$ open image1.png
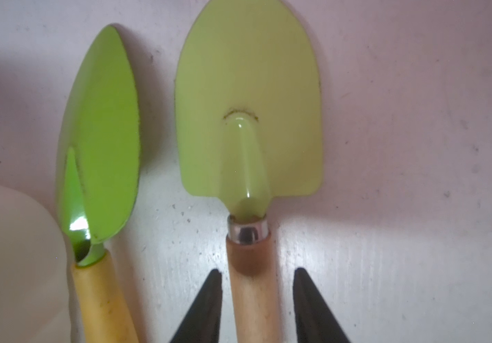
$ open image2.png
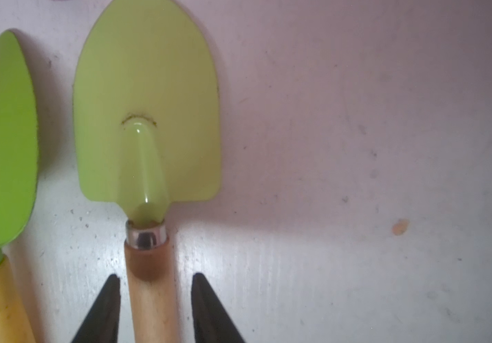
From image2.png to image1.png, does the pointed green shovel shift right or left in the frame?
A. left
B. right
B
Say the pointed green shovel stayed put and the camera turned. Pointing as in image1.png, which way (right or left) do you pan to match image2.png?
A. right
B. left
A
